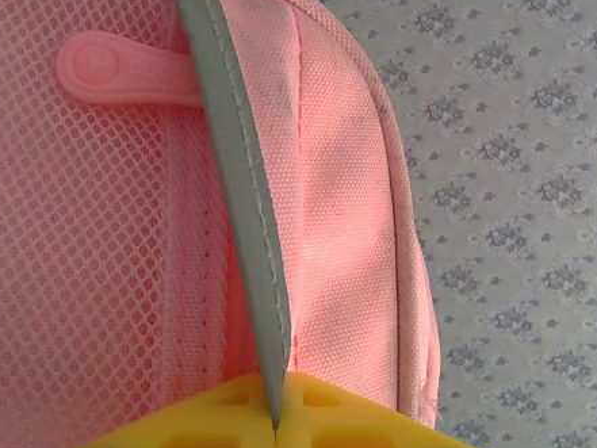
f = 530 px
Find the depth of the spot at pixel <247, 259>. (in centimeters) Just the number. 7.6
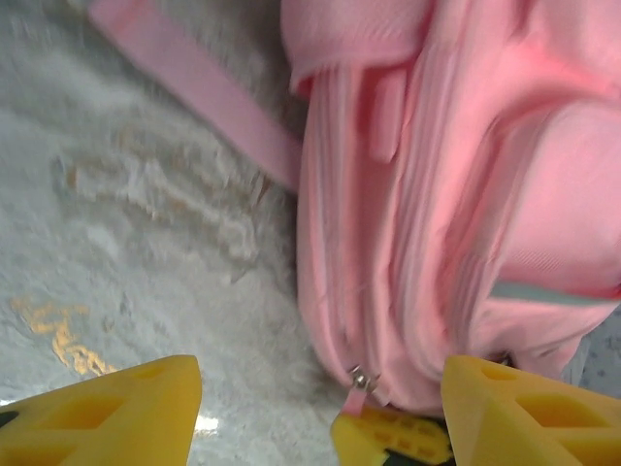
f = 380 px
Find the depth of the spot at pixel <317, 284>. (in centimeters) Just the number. 20.2
